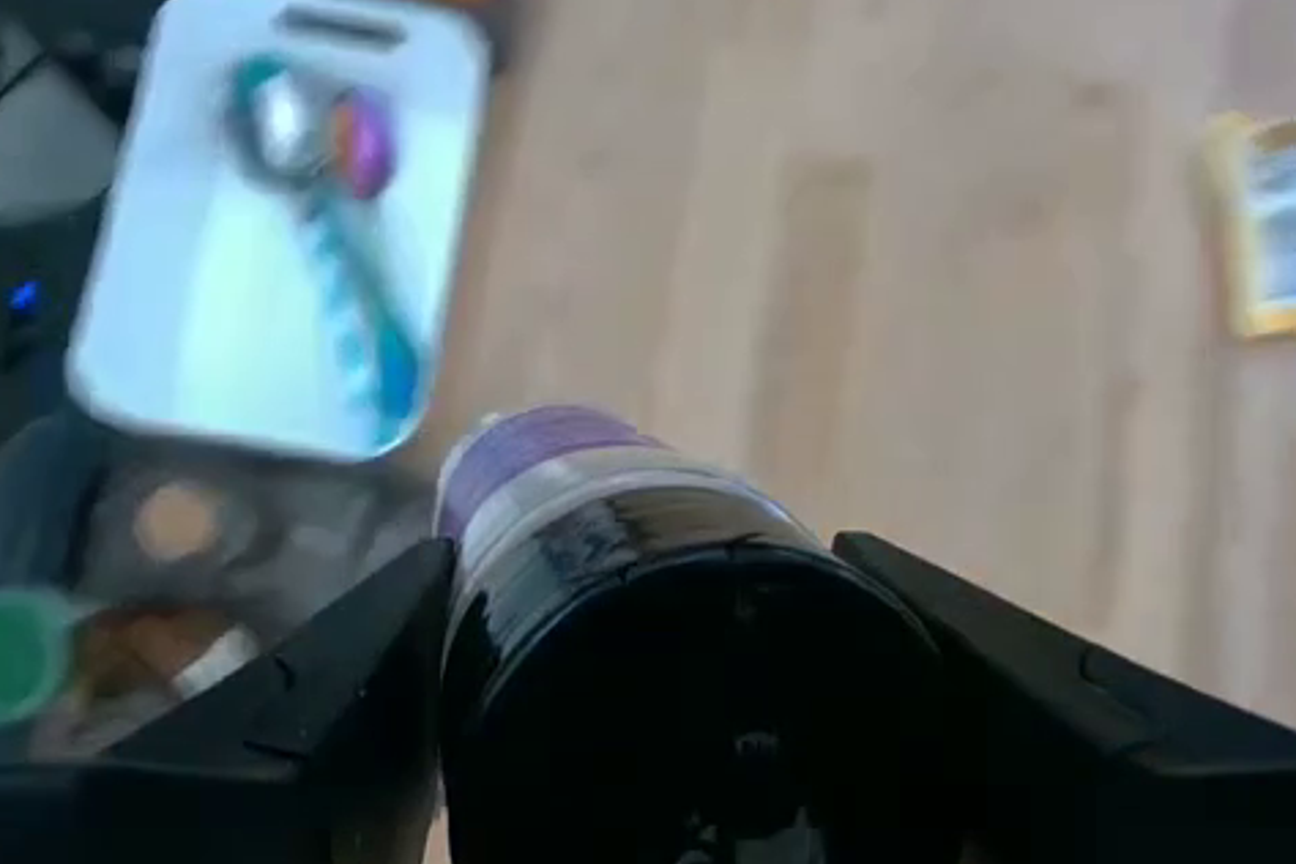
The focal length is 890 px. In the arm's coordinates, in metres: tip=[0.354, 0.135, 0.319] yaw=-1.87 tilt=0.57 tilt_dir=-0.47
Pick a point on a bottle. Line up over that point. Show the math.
Bottle: at (619, 591)
Going straight down, the gripper lands at: (638, 565)
Error right in the picture ≈ -0.010 m
Error up in the picture ≈ -0.003 m
Picture right, in the arm's axes = (cos(yaw), sin(yaw)) = (cos(-1.87), sin(-1.87)) = (-0.295, -0.956)
Picture up, in the arm's axes = (-sin(yaw), cos(yaw)) = (0.956, -0.295)
Move = error right × picture right + error up × picture up = -0.010 × (-0.295, -0.956) + (-0.003) × (0.956, -0.295) = (0.000, 0.010) m
Target = tip + move = (0.354, 0.135) + (0.000, 0.010) = (0.354, 0.145) m
Length of the move = √(0.000² + 0.010²) = 0.010 m
Lined up before the move (within 0.02 m)? 0.010 < 0.02, so yes
